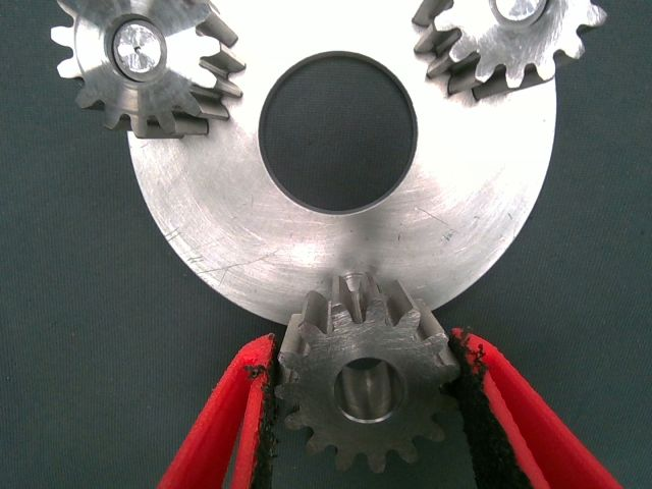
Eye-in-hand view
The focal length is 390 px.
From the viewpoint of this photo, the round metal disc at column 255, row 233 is 5.3 in away.
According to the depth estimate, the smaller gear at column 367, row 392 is 3.7 in from the camera.
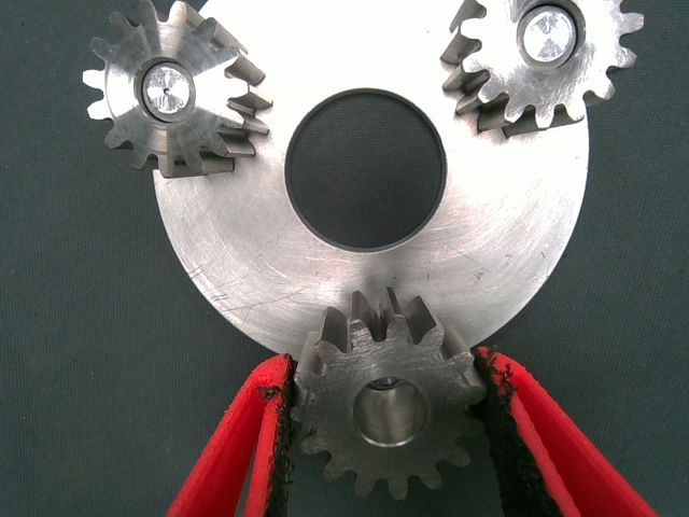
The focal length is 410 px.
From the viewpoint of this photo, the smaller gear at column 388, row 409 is 3.7 in away.
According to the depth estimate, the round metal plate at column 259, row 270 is 5.4 in from the camera.
